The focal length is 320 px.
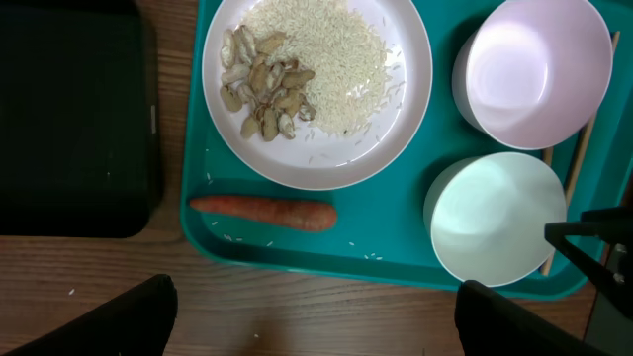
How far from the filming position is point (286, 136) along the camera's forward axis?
28.0cm

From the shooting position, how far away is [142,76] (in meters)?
0.249

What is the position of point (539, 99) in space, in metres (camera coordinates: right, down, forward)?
(0.201, -0.072, 0.289)

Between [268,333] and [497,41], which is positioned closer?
[497,41]

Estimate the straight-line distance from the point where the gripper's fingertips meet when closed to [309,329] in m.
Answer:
0.267

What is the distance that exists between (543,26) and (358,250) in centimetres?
25.1

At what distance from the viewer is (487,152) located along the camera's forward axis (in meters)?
0.304

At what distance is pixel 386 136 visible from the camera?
28.7 centimetres

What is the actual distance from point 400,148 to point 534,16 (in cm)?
15.0

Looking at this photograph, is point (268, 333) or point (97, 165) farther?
point (268, 333)

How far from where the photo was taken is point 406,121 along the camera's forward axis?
279 millimetres

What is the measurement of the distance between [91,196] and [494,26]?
0.377 meters

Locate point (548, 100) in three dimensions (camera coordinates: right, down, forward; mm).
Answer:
(206, -70, 284)

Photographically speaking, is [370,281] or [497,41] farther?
[370,281]

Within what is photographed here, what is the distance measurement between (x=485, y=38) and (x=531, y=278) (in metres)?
0.251

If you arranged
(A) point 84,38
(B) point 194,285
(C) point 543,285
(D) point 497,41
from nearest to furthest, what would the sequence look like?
(A) point 84,38
(D) point 497,41
(B) point 194,285
(C) point 543,285

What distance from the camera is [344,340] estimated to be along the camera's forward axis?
1.113ft

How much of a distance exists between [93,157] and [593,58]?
1.381 ft

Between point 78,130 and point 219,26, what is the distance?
0.149 meters

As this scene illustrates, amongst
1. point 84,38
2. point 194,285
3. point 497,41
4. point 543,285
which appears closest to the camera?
point 84,38

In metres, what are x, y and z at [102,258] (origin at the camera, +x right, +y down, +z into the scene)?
(-0.201, 0.074, 0.298)

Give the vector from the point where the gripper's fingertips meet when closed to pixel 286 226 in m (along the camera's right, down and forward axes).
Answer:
(-0.026, 0.008, 0.183)

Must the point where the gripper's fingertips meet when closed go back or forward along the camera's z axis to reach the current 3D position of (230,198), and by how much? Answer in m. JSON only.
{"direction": "forward", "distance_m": 0.179}

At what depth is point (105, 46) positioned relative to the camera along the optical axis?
0.842 ft

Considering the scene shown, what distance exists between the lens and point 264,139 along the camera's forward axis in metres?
0.275

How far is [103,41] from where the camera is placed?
256 mm

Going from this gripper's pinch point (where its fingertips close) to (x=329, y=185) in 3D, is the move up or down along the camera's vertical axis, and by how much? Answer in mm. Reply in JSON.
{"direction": "up", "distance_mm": 28}
